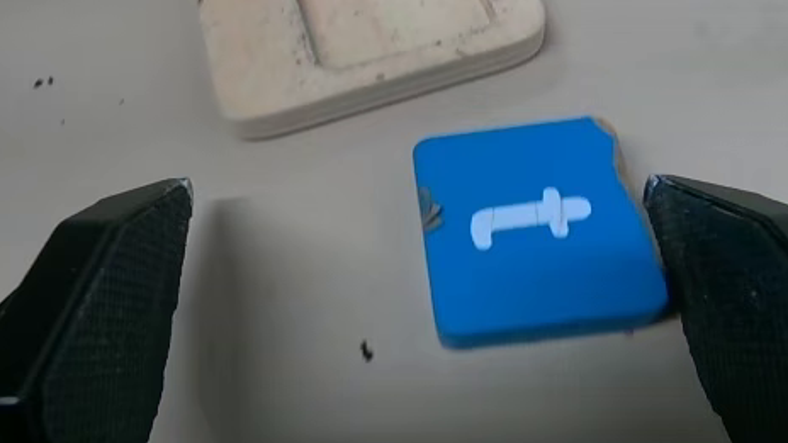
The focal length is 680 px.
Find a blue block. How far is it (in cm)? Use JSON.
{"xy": [539, 246], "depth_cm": 9.4}
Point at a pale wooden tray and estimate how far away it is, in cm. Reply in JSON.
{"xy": [342, 34], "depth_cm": 12.4}
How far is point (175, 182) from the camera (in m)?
0.093
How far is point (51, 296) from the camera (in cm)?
6.5
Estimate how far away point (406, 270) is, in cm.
10.0
